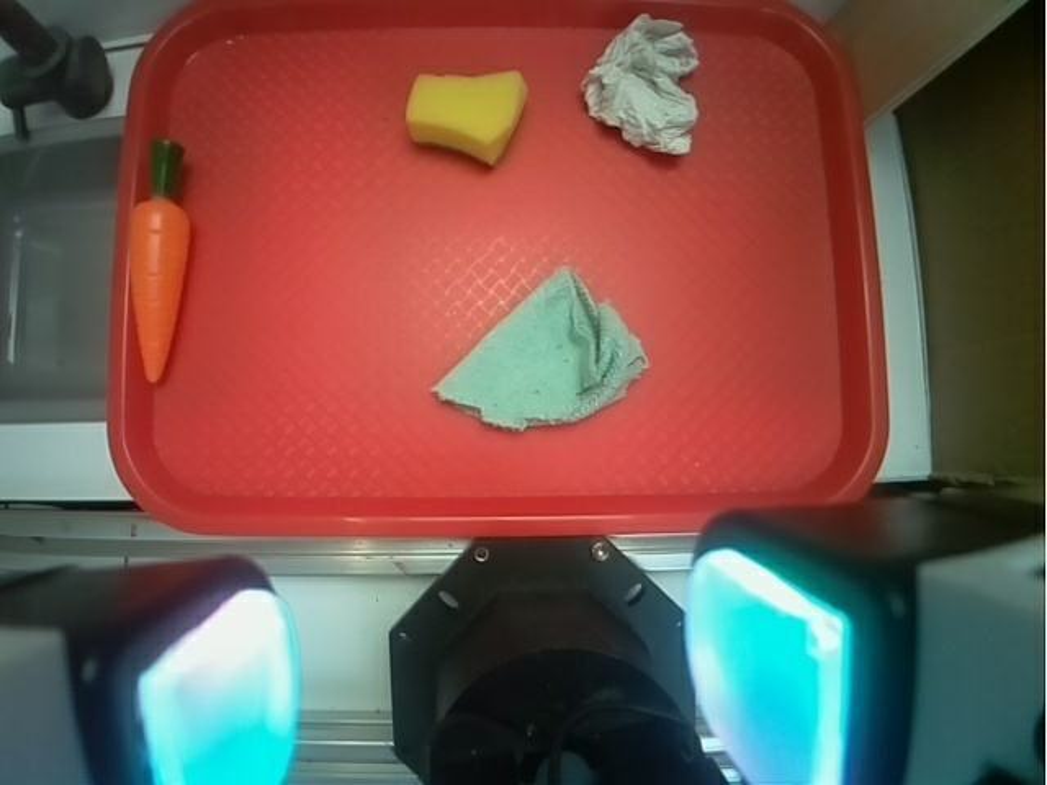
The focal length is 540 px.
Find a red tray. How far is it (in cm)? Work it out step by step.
Position in the image: (818, 475)
Edges: (115, 268), (876, 268)
Size in pixels = 876 - 115 = 761 px
Physical size ~ 40.4 cm
Depth = focal length * physical size / size in pixels = 540 * 40.4 / 761 = 28.7 cm
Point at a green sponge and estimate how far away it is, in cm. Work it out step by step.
Position in the image: (468, 115)
Edges: (410, 89), (517, 122)
Size in pixels = sqrt((517 - 410)**2 + (122 - 89)**2) = 112 px
Physical size ~ 5.6 cm
Depth = focal length * physical size / size in pixels = 540 * 5.6 / 112 = 27.0 cm
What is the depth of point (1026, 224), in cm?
23.2
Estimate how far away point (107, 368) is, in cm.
28.8
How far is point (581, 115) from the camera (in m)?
0.298
